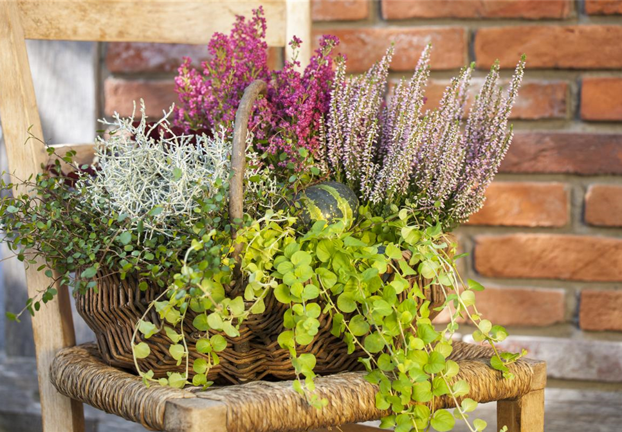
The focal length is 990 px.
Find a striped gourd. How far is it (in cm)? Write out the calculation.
Position in the image: (328, 203)
Opposite edges: (300, 204), (357, 202)
Size in the image = √((357 − 300)² + (204 − 202)²) = 57 px
Real size ≈ 5.8 cm
Distance = focal length × real size ÷ size in the image = 990 × 5.8 ÷ 57 = 100.7 cm
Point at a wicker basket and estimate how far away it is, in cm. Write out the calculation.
Position in the image: (253, 331)
Opposite edges: (81, 313), (436, 313)
Size in the image = 436 − 81 = 355 px
Real size ≈ 34.0 cm
Distance = focal length × real size ÷ size in the image = 990 × 34.0 ÷ 355 = 94.8 cm
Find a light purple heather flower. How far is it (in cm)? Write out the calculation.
Position in the image: (419, 139)
Opposite edges: (326, 133), (507, 146)
Size in the image = √((507 − 326)² + (146 − 133)²) = 181 px
Real size ≈ 19.5 cm
Distance = focal length × real size ÷ size in the image = 990 × 19.5 ÷ 181 = 106.7 cm
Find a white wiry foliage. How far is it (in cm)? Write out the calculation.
Position in the image: (156, 173)
Opposite edges: (80, 180), (255, 170)
Size in the image = √((255 − 80)² + (180 − 170)²) = 175 px
Real size ≈ 17.1 cm
Distance = focal length × real size ÷ size in the image = 990 × 17.1 ÷ 175 = 96.7 cm
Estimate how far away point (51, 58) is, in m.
1.449
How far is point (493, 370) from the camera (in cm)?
98.8
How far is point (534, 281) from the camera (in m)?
1.315
